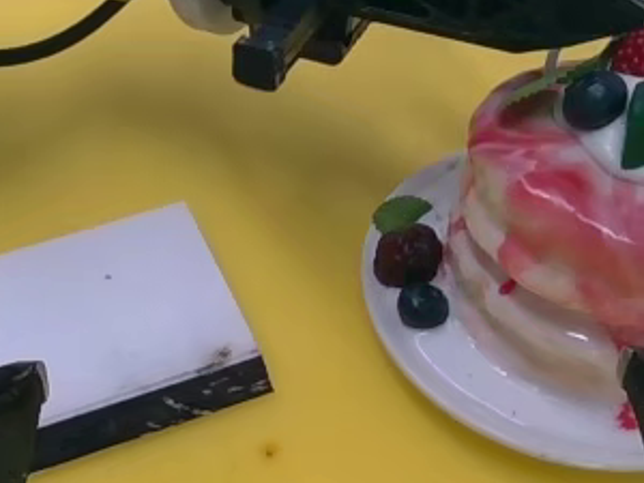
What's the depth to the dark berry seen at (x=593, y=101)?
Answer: I'd say 7.9 in.
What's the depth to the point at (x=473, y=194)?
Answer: I'd say 8.7 in.
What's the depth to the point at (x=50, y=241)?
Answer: I'd say 10.2 in.
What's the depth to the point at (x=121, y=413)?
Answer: I'd say 8.7 in.
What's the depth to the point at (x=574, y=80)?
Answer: I'd say 8.1 in.
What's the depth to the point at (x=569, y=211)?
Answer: I'd say 7.7 in.
